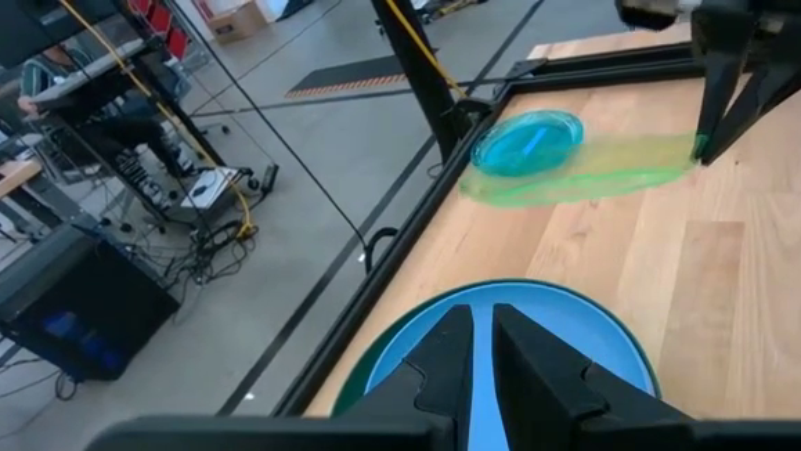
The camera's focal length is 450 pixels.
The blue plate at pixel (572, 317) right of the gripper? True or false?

True

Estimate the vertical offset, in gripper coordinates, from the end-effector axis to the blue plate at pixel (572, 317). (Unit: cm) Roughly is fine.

11 down

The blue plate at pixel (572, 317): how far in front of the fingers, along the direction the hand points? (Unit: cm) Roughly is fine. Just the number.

21

